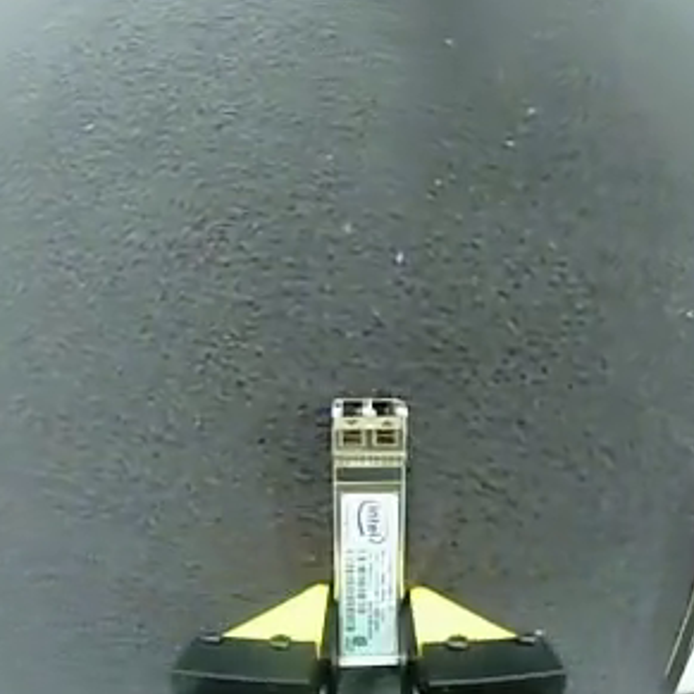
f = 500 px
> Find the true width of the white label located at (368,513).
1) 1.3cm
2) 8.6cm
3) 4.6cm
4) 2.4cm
1)
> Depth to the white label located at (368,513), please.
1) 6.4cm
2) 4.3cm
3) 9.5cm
3)
